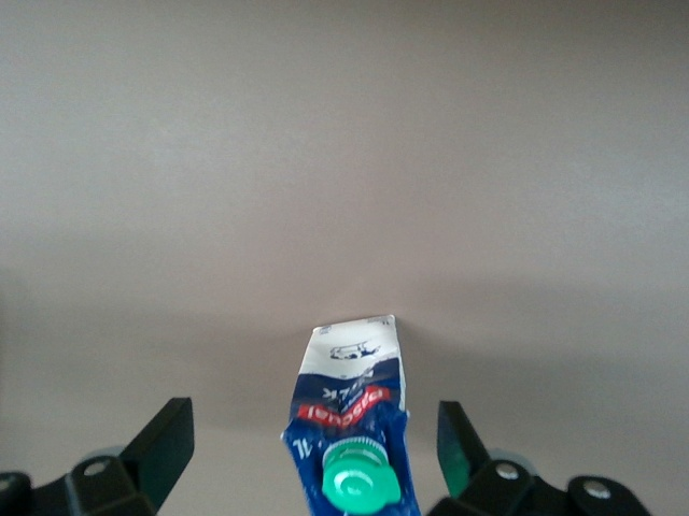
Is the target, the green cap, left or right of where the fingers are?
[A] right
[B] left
A
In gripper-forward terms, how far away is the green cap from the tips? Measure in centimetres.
1.7 centimeters
